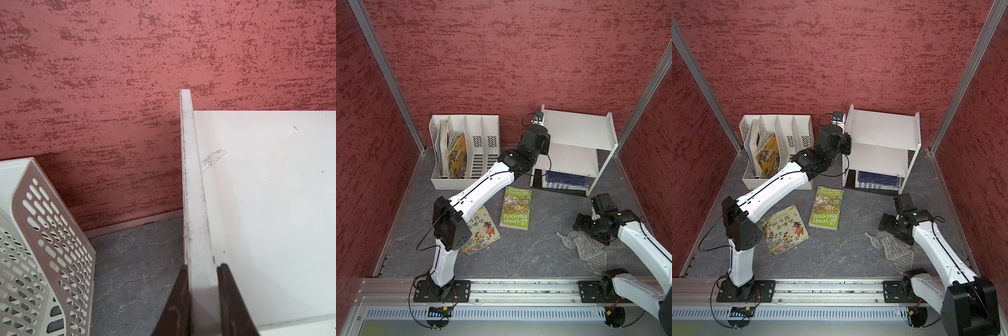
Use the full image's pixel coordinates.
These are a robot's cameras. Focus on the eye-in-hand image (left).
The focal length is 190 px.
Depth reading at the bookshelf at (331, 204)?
4.8 in
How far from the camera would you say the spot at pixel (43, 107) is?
13.3 in
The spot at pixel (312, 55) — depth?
12.8 in
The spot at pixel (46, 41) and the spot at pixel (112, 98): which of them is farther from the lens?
the spot at pixel (112, 98)
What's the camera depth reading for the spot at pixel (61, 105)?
13.3 in
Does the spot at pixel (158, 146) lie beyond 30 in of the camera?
no
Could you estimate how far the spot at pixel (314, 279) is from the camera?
3.6 in
